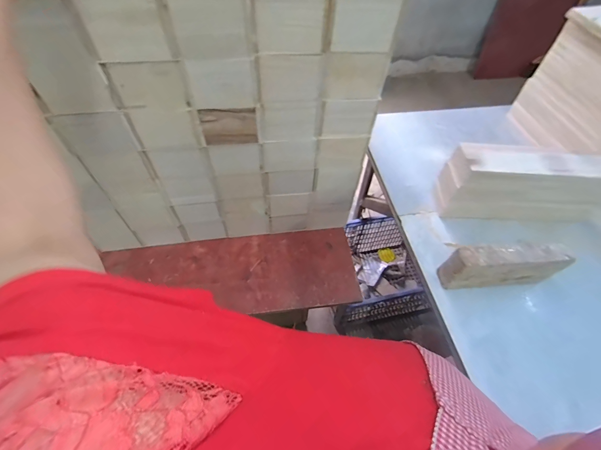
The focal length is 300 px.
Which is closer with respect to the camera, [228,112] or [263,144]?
[228,112]

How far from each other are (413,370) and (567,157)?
2.096 feet

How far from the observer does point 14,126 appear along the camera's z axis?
0.217 m

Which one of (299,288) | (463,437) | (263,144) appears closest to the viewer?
(463,437)

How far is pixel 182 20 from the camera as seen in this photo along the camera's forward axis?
0.449 metres

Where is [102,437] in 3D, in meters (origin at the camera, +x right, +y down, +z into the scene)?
(-0.070, 0.076, 0.106)

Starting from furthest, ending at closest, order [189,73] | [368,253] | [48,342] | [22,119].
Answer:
[368,253] > [189,73] > [22,119] > [48,342]

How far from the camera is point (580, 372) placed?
1.728 ft

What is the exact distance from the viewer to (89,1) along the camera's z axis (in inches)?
16.40

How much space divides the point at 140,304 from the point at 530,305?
69.7cm

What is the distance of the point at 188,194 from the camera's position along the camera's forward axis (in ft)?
2.457

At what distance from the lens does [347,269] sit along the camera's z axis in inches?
34.50

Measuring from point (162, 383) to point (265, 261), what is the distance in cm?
75.8

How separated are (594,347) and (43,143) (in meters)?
0.866

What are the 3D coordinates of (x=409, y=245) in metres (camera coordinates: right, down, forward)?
(0.245, 0.047, 0.664)

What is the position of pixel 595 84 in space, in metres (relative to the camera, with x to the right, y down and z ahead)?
(0.695, -0.332, 0.699)

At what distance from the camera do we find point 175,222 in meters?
0.842

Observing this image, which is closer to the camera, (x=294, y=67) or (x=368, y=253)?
(x=294, y=67)

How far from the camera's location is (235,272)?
855mm

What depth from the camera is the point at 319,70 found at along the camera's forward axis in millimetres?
548

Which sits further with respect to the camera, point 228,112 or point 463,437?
point 228,112

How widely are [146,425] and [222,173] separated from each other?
0.641 meters

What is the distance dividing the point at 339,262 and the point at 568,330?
51.4cm
